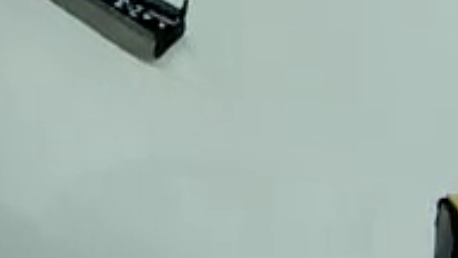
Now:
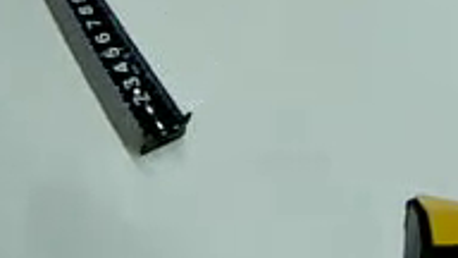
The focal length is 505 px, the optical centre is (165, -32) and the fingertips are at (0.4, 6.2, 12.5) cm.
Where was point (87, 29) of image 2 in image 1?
out of view
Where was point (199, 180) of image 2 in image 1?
[209, 71]
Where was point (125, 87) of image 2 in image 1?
[118, 7]
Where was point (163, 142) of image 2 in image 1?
[170, 39]
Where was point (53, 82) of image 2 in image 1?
[43, 31]
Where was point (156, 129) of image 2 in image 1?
[159, 30]
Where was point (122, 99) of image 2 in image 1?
[119, 17]
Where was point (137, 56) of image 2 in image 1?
out of view
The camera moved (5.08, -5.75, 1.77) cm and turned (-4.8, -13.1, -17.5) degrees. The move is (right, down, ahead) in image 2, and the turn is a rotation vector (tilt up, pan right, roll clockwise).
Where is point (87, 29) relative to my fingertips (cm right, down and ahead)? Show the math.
Match in image 1: out of view, so can't triangulate
Depth ≈ 25.6 cm
Right of the camera = (x - centre x) · depth / focal length = (87 - 165) · 25.6 / 505 = -4.0 cm
Down from the camera = (y - centre y) · depth / focal length = (29 - (-32)) · 25.6 / 505 = 3.1 cm
From the fingertips = (right, down, depth) - fingertips = (-4.0, 3.1, 25.6) - (0.4, 6.2, 12.5) = (-4.4, -3.1, 13.1) cm
Between the fingers? no
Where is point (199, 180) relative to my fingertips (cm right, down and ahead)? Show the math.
Match in image 1: (209, 71)
Lens distortion: too large to triangulate
Depth ≈ 22.2 cm
Right of the camera ≈ 1.6 cm
Down from the camera ≈ 9.9 cm
From the fingertips = (right, down, depth) - fingertips = (1.6, 9.9, 22.2) - (0.4, 6.2, 12.5) = (1.2, 3.7, 9.7) cm
Between the fingers? no
